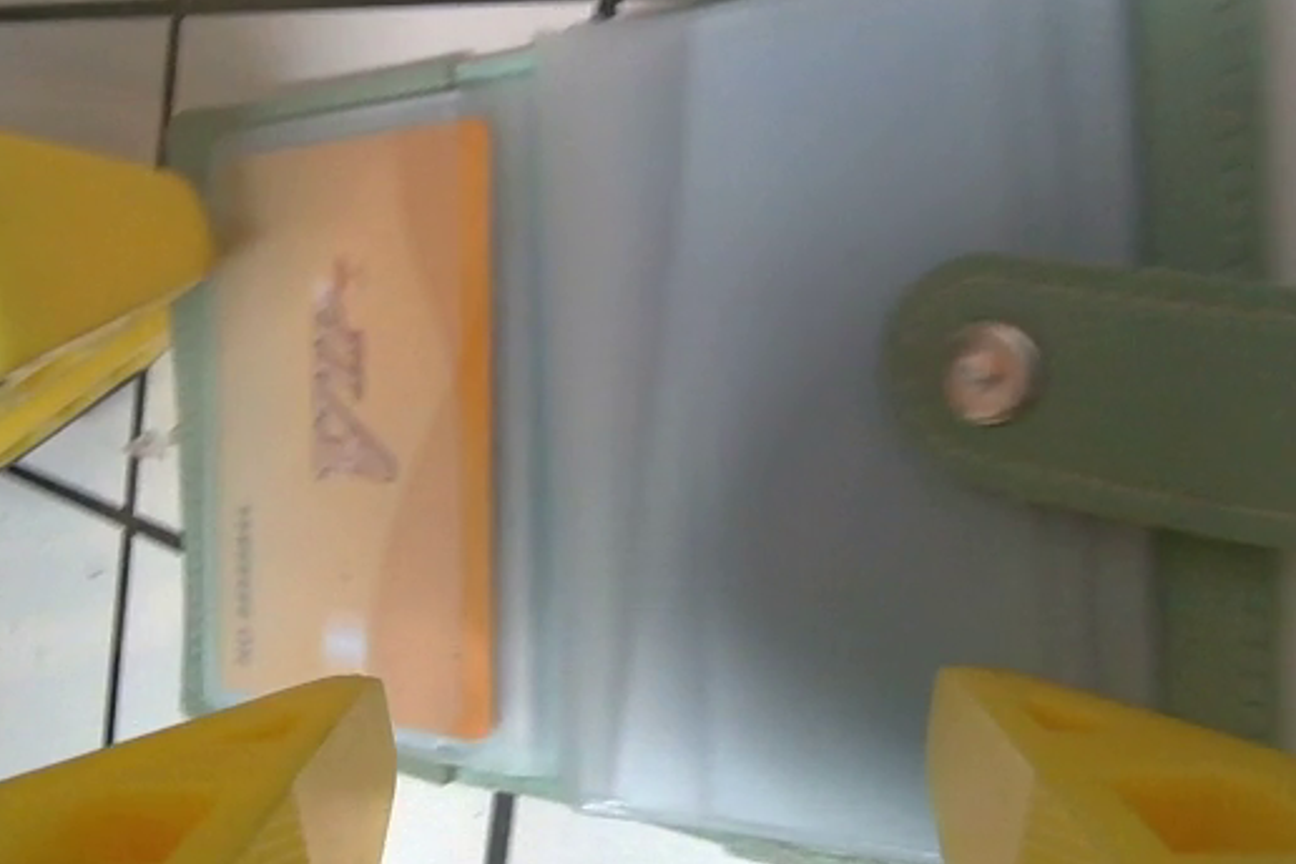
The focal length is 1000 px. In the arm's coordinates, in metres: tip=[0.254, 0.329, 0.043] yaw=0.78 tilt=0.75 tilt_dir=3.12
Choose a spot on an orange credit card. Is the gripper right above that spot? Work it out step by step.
Orange credit card: at (367, 420)
Spot straight below the gripper: (773, 666)
Gap right in the image ≈ -0.062 m
Gap up in the image ≈ 0.029 m
Image right, in the arm's axes = (cos(yaw), sin(yaw)) = (cos(0.78), sin(0.78)) = (0.711, 0.703)
Image up, in the arm's axes = (-sin(yaw), cos(yaw)) = (-0.703, 0.711)
Move = gap right · image right + gap up · image up = -0.062 · (0.711, 0.703) + 0.029 · (-0.703, 0.711) = (-0.064, -0.023) m
New position = tip + move = (0.254, 0.329) + (-0.064, -0.023) = (0.190, 0.306) m
Length of the move = √((-0.064)² + (-0.023)²) = 0.068 m
Lined up (within 0.02 m)? 0.068 ≥ 0.02, so no
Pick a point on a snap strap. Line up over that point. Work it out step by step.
Snap strap: at (1139, 403)
Spot straight below the gripper: (773, 666)
Gap right in the image ≈ 0.040 m
Gap up in the image ≈ 0.029 m
Image right, in the arm's axes = (cos(yaw), sin(yaw)) = (cos(0.78), sin(0.78)) = (0.711, 0.703)
Image up, in the arm's axes = (-sin(yaw), cos(yaw)) = (-0.703, 0.711)
Move = gap right · image right + gap up · image up = 0.040 · (0.711, 0.703) + 0.029 · (-0.703, 0.711) = (0.008, 0.049) m
New position = tip + move = (0.254, 0.329) + (0.008, 0.049) = (0.262, 0.378) m
Length of the move = √(0.008² + 0.049²) = 0.050 m
Already lined up (within 0.02 m)? 0.050 ≥ 0.02, so no
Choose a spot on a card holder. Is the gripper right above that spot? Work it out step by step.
Card holder: at (1201, 69)
Spot straight below the gripper: (773, 666)
Gap right in the image ≈ 0.045 m
Gap up in the image ≈ 0.061 m
Image right, in the arm's axes = (cos(yaw), sin(yaw)) = (cos(0.78), sin(0.78)) = (0.711, 0.703)
Image up, in the arm's axes = (-sin(yaw), cos(yaw)) = (-0.703, 0.711)
Move = gap right · image right + gap up · image up = 0.045 · (0.711, 0.703) + 0.061 · (-0.703, 0.711) = (-0.011, 0.075) m
New position = tip + move = (0.254, 0.329) + (-0.011, 0.075) = (0.243, 0.404) m
Length of the move = √((-0.011)² + 0.075²) = 0.076 m
Lined up (within 0.02 m)? 0.076 ≥ 0.02, so no
